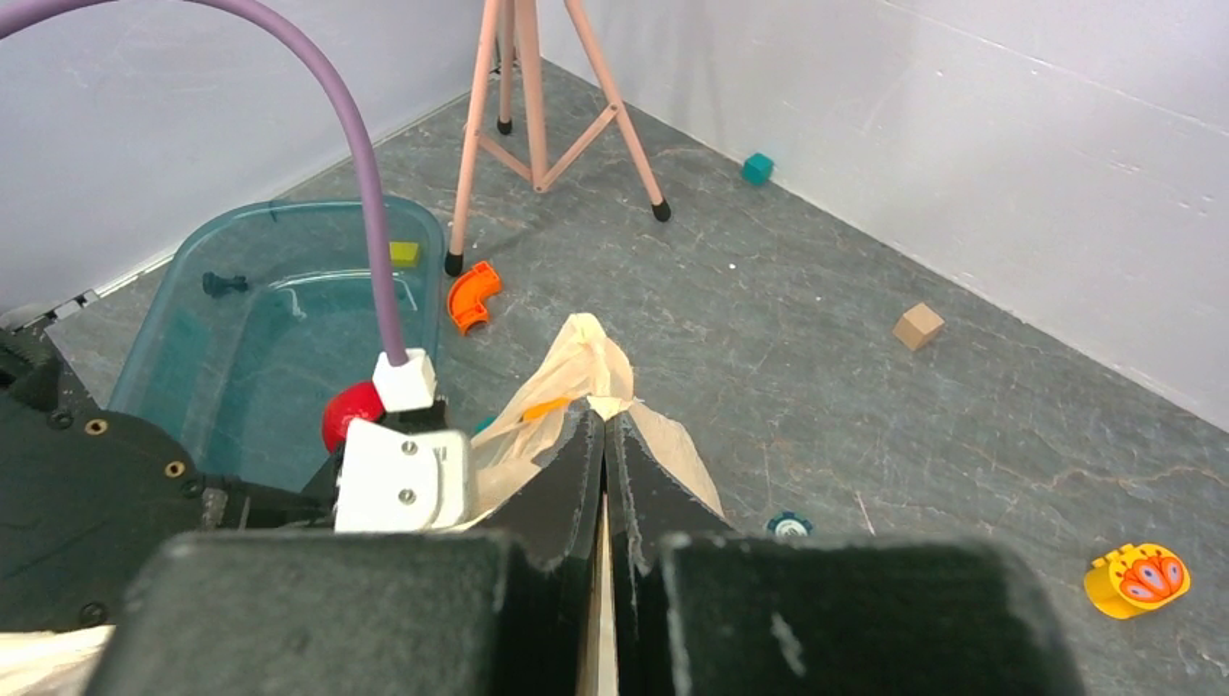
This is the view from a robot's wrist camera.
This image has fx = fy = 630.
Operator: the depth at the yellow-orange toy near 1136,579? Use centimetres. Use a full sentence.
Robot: From the viewpoint of this photo, the yellow-orange toy near 1136,579 is 46.8 centimetres away.
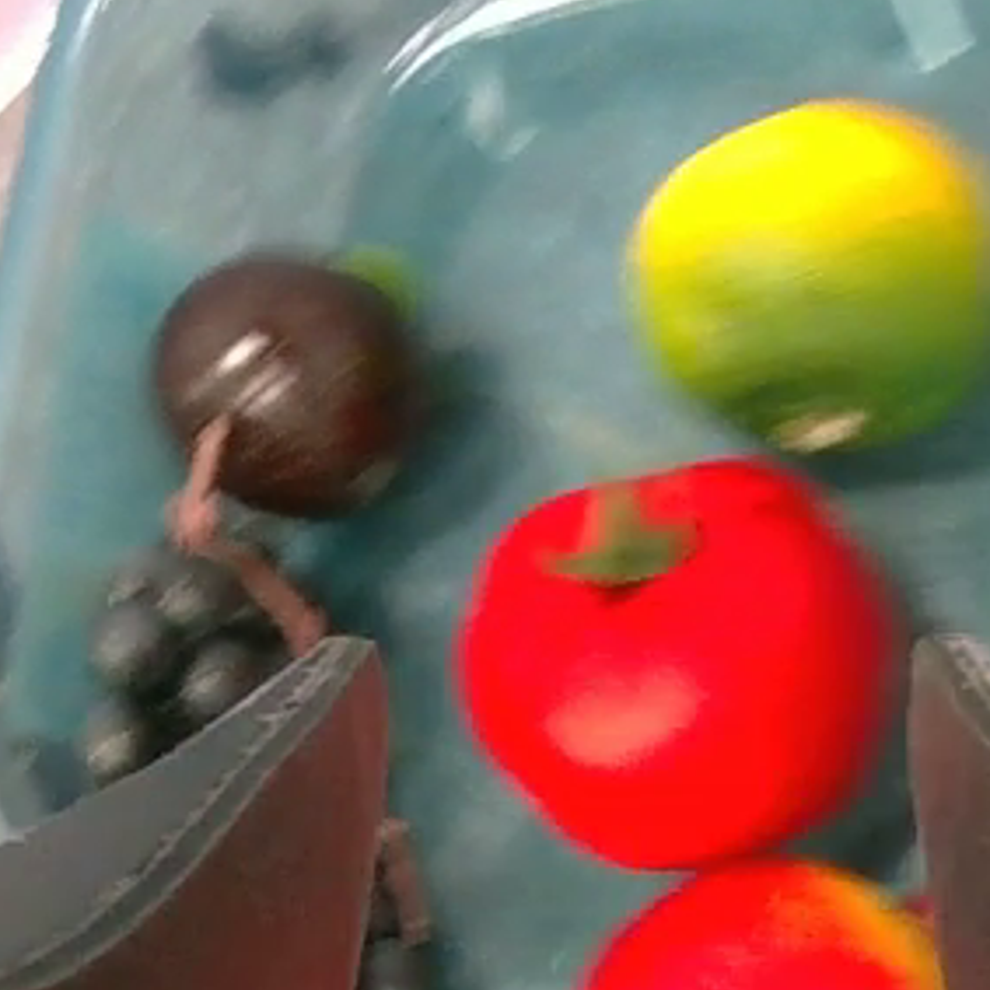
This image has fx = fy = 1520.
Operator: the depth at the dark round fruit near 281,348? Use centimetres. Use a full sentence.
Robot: From the viewpoint of this photo, the dark round fruit near 281,348 is 33.8 centimetres away.
